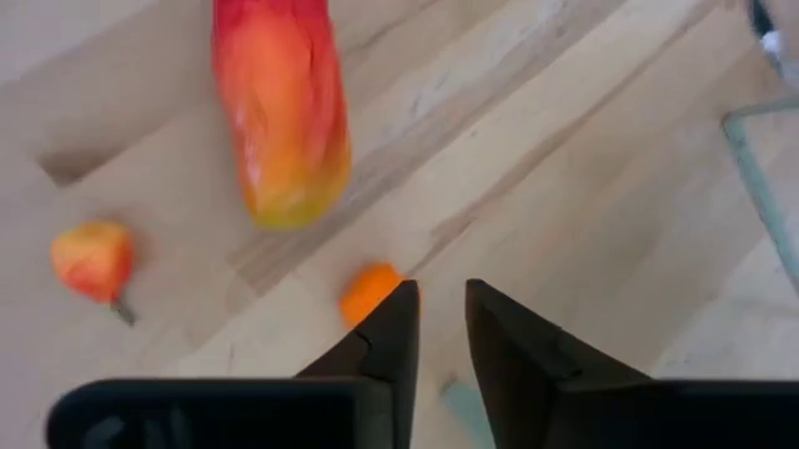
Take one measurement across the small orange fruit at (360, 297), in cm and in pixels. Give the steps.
Physical size ≈ 3.7 cm
Edge pixels: (342, 316), (391, 267)
Size in pixels = √((391 − 342)² + (316 − 267)²) = 69 px
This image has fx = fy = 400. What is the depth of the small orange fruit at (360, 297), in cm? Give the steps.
Distance from the camera = focal length × physical size ÷ size in pixels = 400 × 3.7 ÷ 69 = 21.4 cm
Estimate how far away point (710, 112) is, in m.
0.312
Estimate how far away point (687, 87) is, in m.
0.303
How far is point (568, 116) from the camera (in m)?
0.267
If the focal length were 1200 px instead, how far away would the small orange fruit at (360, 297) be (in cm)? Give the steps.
Distance from the camera = focal length × physical size ÷ size in pixels = 1200 × 3.7 ÷ 69 = 64.3 cm
